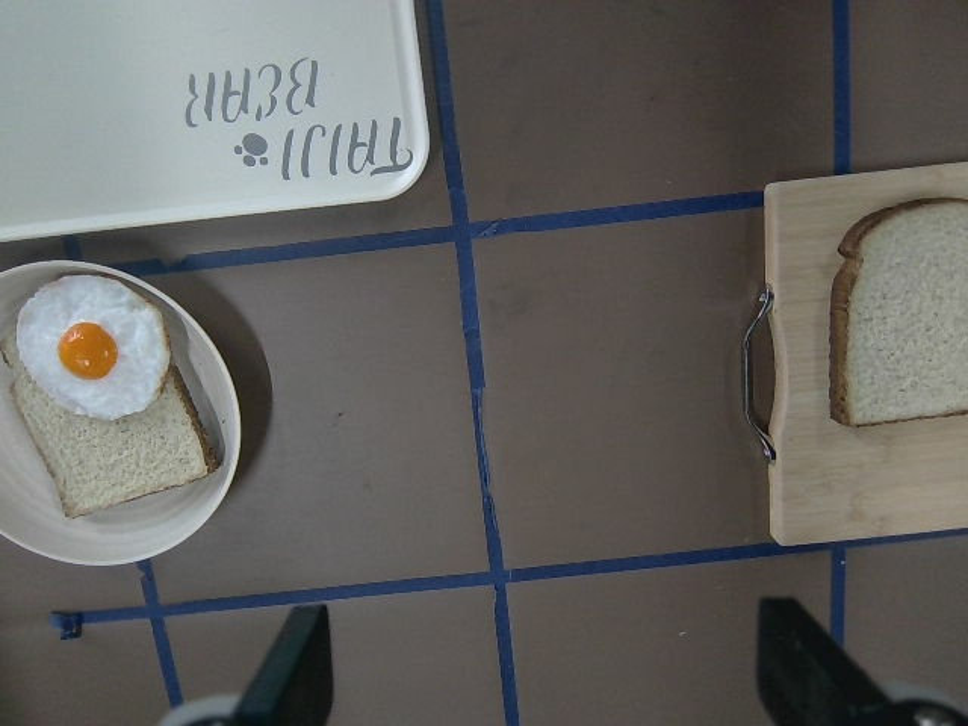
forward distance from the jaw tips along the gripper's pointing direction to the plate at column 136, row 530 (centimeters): 30
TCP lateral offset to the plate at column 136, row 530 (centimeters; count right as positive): -25
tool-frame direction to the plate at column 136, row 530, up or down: down
